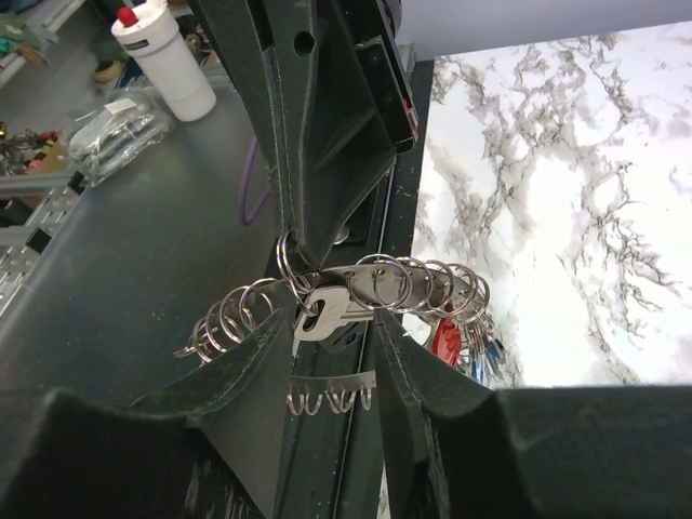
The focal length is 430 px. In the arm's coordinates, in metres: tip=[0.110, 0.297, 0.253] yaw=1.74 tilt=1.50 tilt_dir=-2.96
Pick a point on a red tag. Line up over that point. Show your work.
Red tag: at (446, 346)
Where the gripper would land: (411, 459)
Error right in the image ≈ 0.038 m
Error up in the image ≈ 0.008 m
Image right, in the arm's axes = (cos(yaw), sin(yaw)) = (cos(1.74), sin(1.74)) = (-0.168, 0.986)
Image up, in the arm's axes = (-sin(yaw), cos(yaw)) = (-0.986, -0.168)
Move = error right × image right + error up × image up = 0.038 × (-0.168, 0.986) + 0.008 × (-0.986, -0.168) = (-0.014, 0.036) m
New position = tip + move = (0.110, 0.297) + (-0.014, 0.036) = (0.096, 0.333) m
Distance to move = √((-0.014)² + 0.036²) = 0.039 m
Lined up before the move (within 0.02 m)? 0.039 ≥ 0.02, so no
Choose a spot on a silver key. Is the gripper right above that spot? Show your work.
Silver key: at (340, 310)
Where the gripper would land: (411, 459)
Error right in the image ≈ 0.000 m
Error up in the image ≈ 0.010 m
Image right, in the arm's axes = (cos(yaw), sin(yaw)) = (cos(1.74), sin(1.74)) = (-0.168, 0.986)
Image up, in the arm's axes = (-sin(yaw), cos(yaw)) = (-0.986, -0.168)
Move = error right × image right + error up × image up = 0.000 × (-0.168, 0.986) + 0.010 × (-0.986, -0.168) = (-0.010, -0.002) m
New position = tip + move = (0.110, 0.297) + (-0.010, -0.002) = (0.100, 0.295) m
Distance to move = √((-0.010)² + (-0.002)²) = 0.010 m
Lined up (within 0.02 m)? 0.010 < 0.02, so yes
